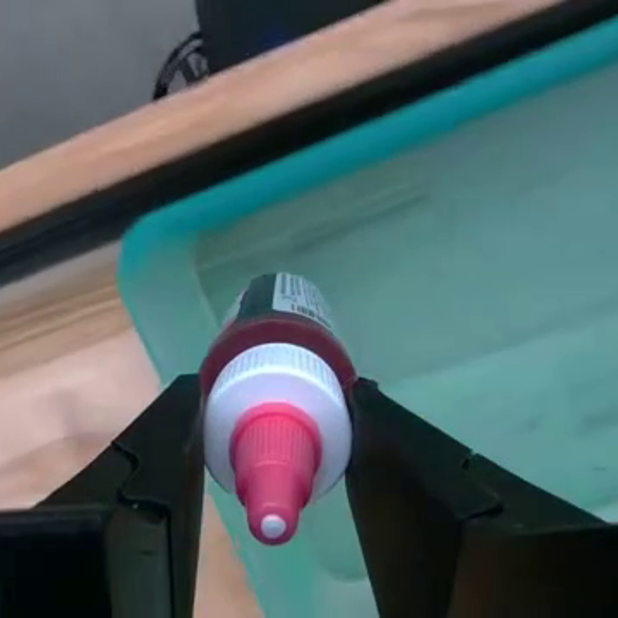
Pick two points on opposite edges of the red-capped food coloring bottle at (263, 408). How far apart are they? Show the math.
Physical span ≈ 2.3 cm
Edges: (204, 413), (344, 403)
Apparent span = √((344 - 204)² + (413 - 403)²) = 140 px
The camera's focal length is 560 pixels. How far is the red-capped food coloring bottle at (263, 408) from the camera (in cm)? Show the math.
Depth = focal length × physical span / apparent span = 560 × 2.3 / 140 = 9.2 cm
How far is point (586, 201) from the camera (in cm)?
20.8
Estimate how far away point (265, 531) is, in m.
0.074
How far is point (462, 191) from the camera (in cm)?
21.2
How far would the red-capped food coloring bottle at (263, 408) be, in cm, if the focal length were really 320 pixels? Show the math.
Depth = focal length × physical span / apparent span = 320 × 2.3 / 140 = 5.3 cm
